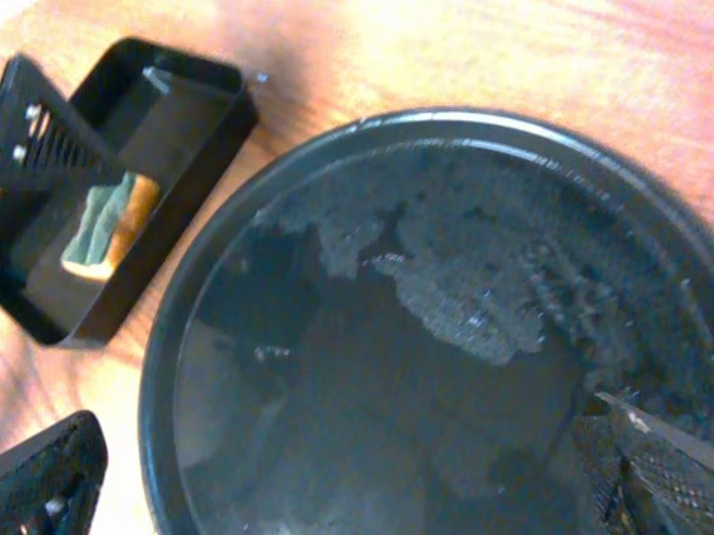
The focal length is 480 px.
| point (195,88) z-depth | 17.9 inches. |
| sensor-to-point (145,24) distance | 20.7 inches. |
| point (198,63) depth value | 16.6 inches. |
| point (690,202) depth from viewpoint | 11.7 inches. |
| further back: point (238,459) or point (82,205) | Point (82,205). |
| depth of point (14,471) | 2.7 inches. |
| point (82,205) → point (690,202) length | 19.0 inches. |
